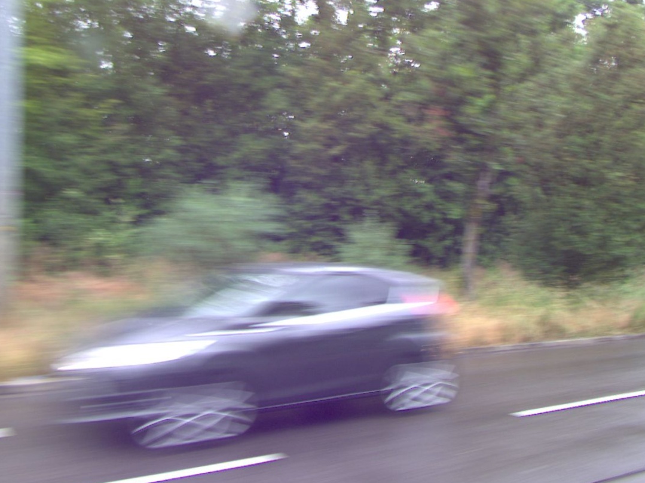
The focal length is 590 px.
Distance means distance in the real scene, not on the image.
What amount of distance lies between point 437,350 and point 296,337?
1.89 m

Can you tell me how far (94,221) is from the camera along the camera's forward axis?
14.9 m

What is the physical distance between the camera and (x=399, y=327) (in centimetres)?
573

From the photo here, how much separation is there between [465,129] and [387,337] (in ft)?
24.6

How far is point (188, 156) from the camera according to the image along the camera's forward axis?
19116mm

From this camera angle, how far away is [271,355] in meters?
5.03

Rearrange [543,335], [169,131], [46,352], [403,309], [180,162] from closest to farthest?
[403,309] < [46,352] < [543,335] < [169,131] < [180,162]

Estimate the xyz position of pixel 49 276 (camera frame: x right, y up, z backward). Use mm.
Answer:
(-6178, -758, -12816)

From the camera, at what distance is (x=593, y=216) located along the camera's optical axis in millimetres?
13679

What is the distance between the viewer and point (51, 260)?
13.5 meters

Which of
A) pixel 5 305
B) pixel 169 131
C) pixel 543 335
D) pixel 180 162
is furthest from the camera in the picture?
pixel 180 162

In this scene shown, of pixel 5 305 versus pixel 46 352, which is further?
pixel 5 305

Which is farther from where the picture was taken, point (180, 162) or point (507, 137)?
point (180, 162)

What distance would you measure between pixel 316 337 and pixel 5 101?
213 inches

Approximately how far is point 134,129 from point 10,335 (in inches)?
461

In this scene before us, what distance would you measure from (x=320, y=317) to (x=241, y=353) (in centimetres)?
85

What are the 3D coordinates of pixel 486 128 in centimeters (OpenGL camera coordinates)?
(321, 214, -1212)

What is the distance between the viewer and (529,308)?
11.8 m

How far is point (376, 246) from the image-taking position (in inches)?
430

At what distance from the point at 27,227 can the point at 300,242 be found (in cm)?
807

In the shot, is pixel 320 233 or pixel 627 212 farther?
pixel 320 233

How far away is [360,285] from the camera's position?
617 centimetres

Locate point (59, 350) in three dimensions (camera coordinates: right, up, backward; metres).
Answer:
(-3.15, -1.25, -6.77)
